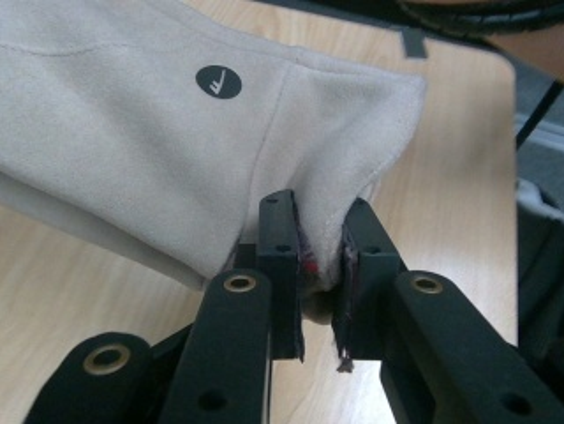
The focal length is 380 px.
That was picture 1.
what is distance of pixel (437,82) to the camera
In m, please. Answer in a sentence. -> Looking through the camera, pixel (437,82) is about 0.350 meters away.
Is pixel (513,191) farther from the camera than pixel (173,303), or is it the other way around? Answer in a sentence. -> Of pixel (513,191) and pixel (173,303), the one sitting further away is pixel (513,191).
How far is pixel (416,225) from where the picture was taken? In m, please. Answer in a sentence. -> Measured from the camera, pixel (416,225) is 0.275 meters away.
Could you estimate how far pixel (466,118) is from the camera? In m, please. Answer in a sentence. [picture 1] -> The depth of pixel (466,118) is 0.328 meters.
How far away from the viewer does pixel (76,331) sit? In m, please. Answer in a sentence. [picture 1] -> The distance from the camera to pixel (76,331) is 0.228 meters.
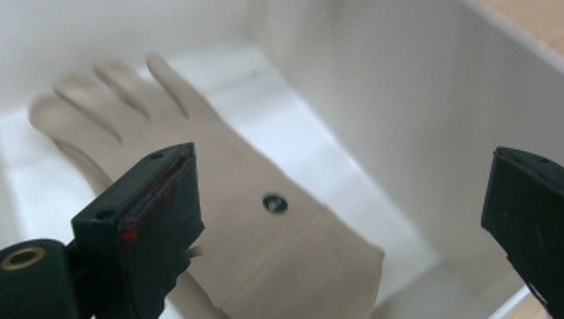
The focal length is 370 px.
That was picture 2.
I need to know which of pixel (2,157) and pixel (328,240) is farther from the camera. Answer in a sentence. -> For pixel (2,157) versus pixel (328,240), the deeper object is pixel (2,157).
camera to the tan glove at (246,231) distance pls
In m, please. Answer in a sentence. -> The distance between the lens and the tan glove at (246,231) is 0.197 meters.
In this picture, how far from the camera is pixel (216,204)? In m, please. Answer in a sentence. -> The estimated depth of pixel (216,204) from the camera is 0.202 meters.
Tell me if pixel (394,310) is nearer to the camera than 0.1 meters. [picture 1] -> yep
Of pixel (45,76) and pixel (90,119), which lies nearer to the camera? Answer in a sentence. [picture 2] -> Of pixel (45,76) and pixel (90,119), nearest the camera position is pixel (90,119).
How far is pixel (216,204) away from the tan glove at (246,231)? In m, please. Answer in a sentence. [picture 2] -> The straight-line distance between pixel (216,204) and the tan glove at (246,231) is 0.022 meters.
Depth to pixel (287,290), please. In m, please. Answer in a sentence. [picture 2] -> From the lens, pixel (287,290) is about 0.184 meters away.
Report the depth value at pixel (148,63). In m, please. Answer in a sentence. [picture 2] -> Pixel (148,63) is at a depth of 0.260 meters.
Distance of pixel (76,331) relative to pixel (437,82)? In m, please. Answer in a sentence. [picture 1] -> The vector from pixel (437,82) to pixel (76,331) has a length of 0.350 meters.
